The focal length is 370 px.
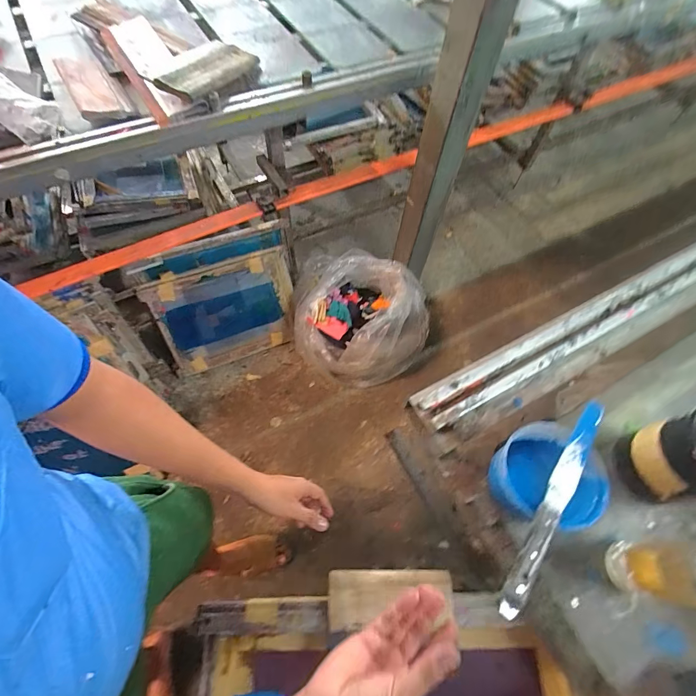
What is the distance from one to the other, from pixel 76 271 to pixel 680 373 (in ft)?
5.570

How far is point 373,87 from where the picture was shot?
92.7 centimetres

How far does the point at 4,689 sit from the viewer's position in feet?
0.716

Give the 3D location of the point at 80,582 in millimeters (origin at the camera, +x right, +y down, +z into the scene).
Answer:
(-211, 185, 288)

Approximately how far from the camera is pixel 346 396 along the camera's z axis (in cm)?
143.9

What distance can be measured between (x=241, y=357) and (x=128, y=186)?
0.707 metres

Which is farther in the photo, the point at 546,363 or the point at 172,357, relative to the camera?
the point at 172,357

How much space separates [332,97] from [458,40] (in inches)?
12.13

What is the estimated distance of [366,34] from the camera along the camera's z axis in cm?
103.4

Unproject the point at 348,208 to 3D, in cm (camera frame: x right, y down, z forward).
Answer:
(0.1, -62.8, 164.9)

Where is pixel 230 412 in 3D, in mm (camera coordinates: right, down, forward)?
(-451, 246, 1402)

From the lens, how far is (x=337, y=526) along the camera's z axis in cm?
123.6

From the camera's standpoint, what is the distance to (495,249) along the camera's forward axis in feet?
5.414

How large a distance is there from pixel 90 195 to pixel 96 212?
72 millimetres

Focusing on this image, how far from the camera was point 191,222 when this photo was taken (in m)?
1.356

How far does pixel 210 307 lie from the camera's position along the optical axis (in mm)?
1456

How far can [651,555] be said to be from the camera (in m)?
0.413

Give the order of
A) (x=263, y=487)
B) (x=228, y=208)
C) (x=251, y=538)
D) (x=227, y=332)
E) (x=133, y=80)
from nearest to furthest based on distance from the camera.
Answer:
(x=263, y=487) → (x=133, y=80) → (x=251, y=538) → (x=228, y=208) → (x=227, y=332)

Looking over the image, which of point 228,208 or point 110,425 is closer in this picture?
point 110,425

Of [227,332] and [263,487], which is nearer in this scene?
[263,487]

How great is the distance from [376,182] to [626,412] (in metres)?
1.560

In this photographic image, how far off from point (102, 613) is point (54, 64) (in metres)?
1.200

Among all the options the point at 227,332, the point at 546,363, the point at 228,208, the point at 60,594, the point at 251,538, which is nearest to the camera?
the point at 60,594
